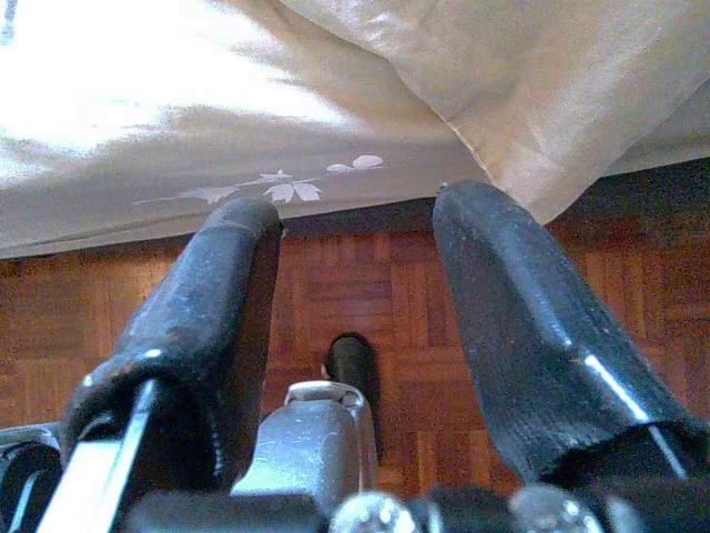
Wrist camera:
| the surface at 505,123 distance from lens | 230 mm. |
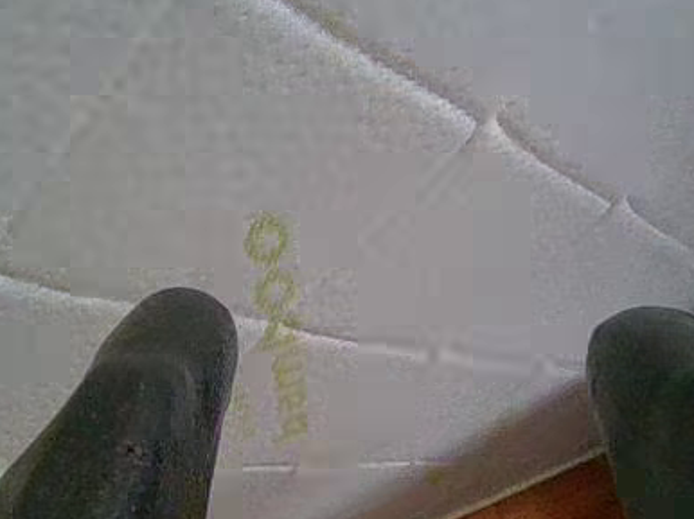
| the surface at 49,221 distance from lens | 173 mm. |
